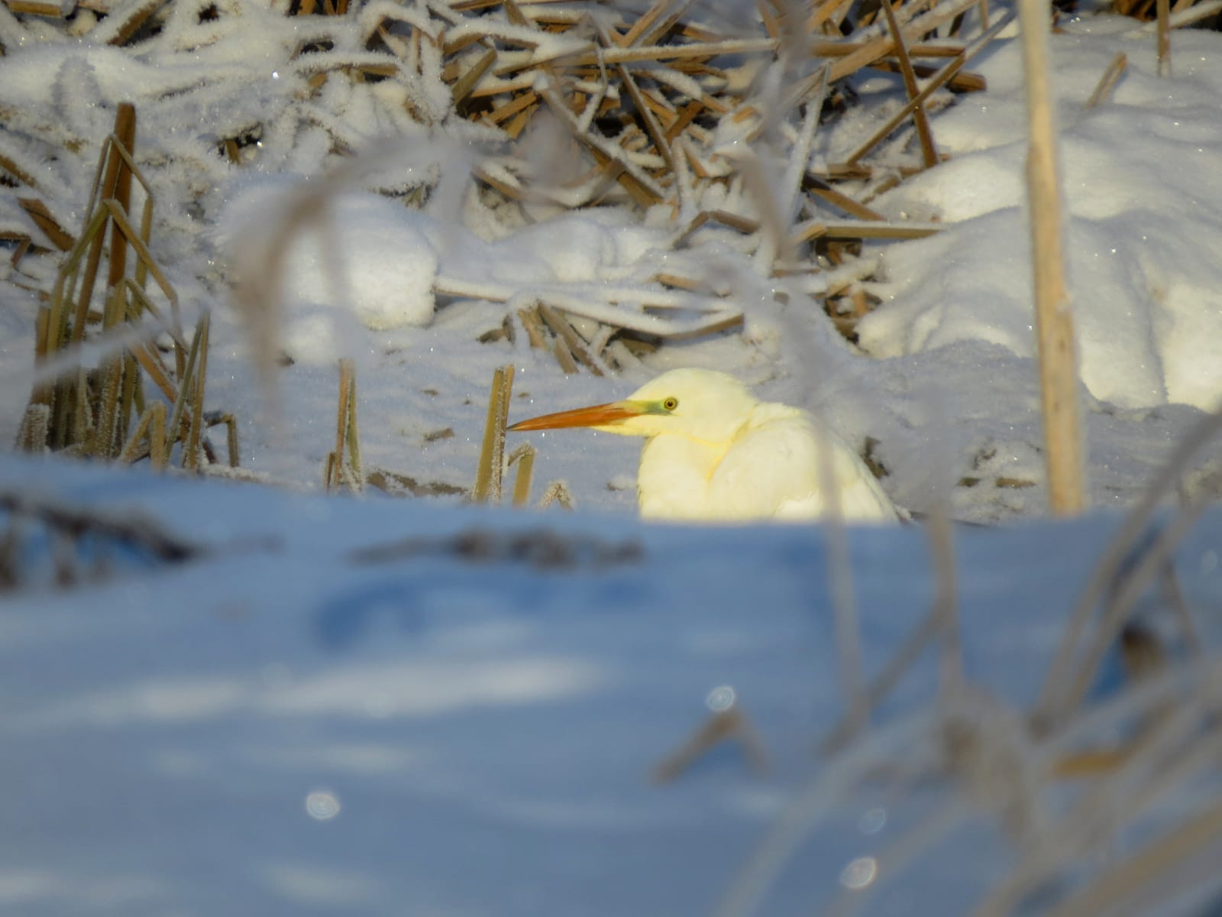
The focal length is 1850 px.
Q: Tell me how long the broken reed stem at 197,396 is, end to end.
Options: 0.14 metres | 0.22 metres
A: 0.14 metres
